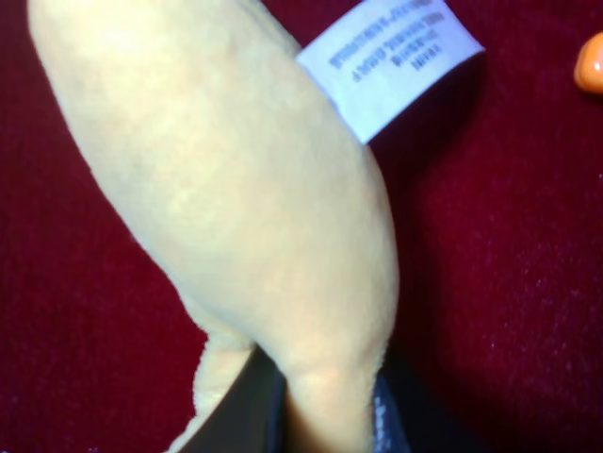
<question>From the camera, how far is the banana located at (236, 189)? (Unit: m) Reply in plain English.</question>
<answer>Measured from the camera, the banana located at (236, 189) is 0.088 m away.</answer>
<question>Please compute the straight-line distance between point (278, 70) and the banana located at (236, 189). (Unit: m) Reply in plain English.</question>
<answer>The Euclidean distance from point (278, 70) to the banana located at (236, 189) measures 0.021 m.</answer>
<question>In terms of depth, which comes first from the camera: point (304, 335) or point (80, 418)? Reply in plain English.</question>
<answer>Out of point (304, 335) and point (80, 418), closest to the camera is point (304, 335).</answer>
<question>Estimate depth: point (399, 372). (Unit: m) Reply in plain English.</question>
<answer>The camera is separated from point (399, 372) by 0.105 m.</answer>
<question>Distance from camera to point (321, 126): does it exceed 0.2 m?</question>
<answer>Nope.</answer>
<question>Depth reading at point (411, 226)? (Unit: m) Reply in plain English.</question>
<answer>The depth of point (411, 226) is 0.129 m.</answer>
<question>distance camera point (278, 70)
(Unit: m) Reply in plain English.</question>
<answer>The distance from the camera to point (278, 70) is 0.092 m.</answer>
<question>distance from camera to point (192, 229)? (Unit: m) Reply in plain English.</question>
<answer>Looking through the camera, point (192, 229) is about 0.090 m away.</answer>
